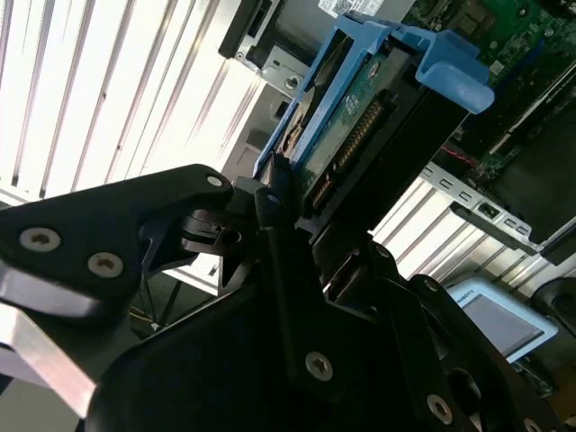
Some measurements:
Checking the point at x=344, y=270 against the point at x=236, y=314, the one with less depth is the point at x=236, y=314.
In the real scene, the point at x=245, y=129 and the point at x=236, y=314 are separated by 16.1 inches, point to point.
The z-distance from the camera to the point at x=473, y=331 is 4.1 inches.
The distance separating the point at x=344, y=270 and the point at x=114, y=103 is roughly 17.2 inches.
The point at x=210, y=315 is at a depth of 2.8 inches.
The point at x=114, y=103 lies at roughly 17.8 inches from the camera.
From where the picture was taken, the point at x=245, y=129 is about 18.1 inches away.
